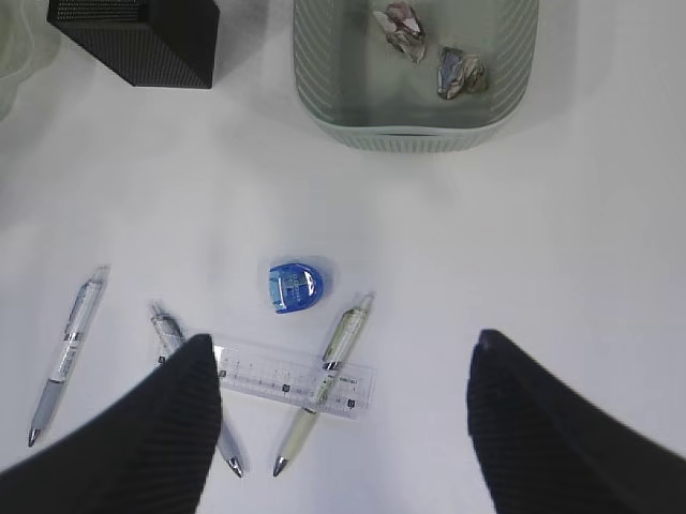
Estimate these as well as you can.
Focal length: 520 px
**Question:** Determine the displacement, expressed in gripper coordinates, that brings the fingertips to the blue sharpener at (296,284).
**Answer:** Shift 2.9 cm left, 12.4 cm down and 24.8 cm forward.

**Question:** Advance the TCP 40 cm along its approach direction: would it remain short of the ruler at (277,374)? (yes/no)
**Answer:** no

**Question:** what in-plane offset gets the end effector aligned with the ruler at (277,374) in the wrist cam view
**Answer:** Slide 4.5 cm left and 19.2 cm down.

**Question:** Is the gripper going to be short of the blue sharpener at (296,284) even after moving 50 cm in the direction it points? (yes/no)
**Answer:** no

